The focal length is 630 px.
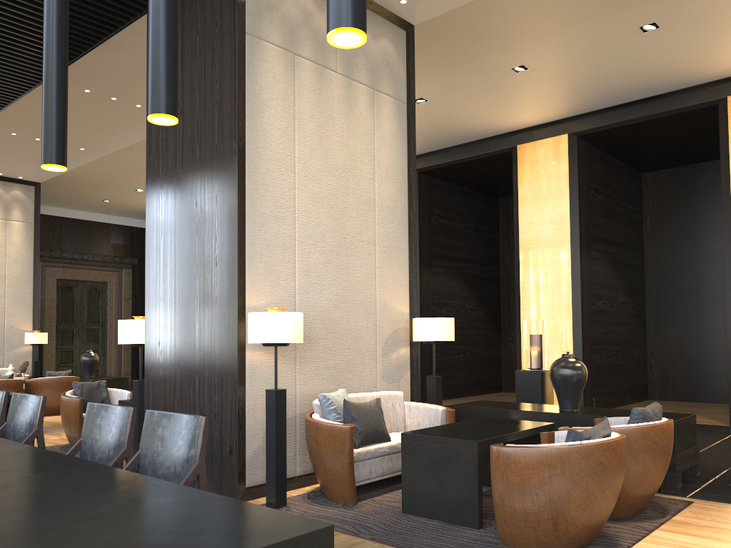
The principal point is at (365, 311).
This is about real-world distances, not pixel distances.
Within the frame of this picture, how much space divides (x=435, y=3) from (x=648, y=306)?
770 cm

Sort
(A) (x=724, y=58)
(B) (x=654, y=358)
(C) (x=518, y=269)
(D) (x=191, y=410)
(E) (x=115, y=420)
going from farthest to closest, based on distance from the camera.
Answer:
1. (B) (x=654, y=358)
2. (C) (x=518, y=269)
3. (A) (x=724, y=58)
4. (D) (x=191, y=410)
5. (E) (x=115, y=420)

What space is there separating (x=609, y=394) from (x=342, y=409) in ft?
22.0

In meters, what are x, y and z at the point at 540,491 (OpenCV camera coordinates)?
(0.89, 0.91, 3.21)

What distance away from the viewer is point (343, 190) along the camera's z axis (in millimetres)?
5345

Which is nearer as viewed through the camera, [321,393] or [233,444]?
[233,444]

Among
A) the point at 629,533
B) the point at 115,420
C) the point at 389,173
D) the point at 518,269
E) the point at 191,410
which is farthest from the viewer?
the point at 518,269

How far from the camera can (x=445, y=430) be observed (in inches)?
165

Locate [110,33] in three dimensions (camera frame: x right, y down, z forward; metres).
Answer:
(-2.32, -2.53, 5.74)

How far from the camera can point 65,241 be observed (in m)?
15.3

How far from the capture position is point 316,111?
5.14m

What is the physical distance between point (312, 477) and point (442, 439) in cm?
147

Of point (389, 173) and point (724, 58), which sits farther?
point (724, 58)

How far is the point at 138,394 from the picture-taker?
5459mm

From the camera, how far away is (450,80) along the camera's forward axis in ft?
26.2

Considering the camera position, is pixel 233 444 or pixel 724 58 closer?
pixel 233 444

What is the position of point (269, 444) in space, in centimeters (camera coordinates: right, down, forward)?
(-65, 90, 428)

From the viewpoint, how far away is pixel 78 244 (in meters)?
15.6

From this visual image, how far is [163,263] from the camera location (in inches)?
201

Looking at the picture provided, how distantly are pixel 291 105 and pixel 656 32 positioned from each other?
4350mm

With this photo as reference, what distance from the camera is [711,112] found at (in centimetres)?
844

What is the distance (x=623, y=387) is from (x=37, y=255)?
35.6 ft

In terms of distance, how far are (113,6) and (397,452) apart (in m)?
4.38
